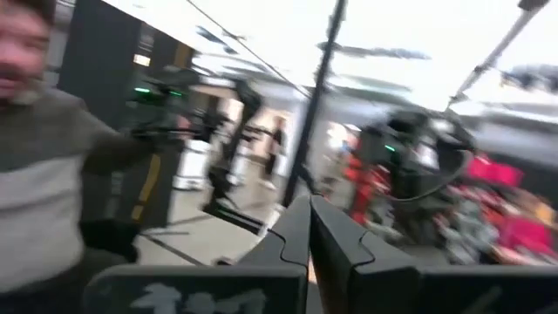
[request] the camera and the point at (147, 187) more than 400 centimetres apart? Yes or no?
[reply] no
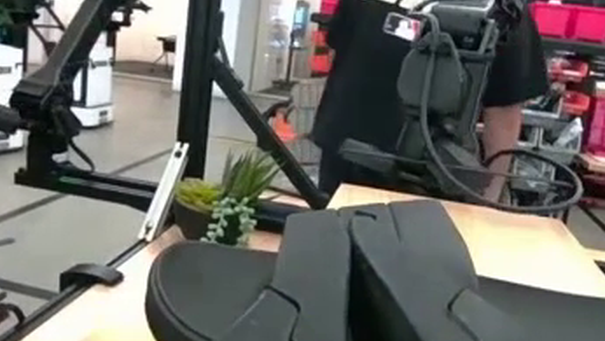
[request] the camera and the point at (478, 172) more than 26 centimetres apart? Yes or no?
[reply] yes
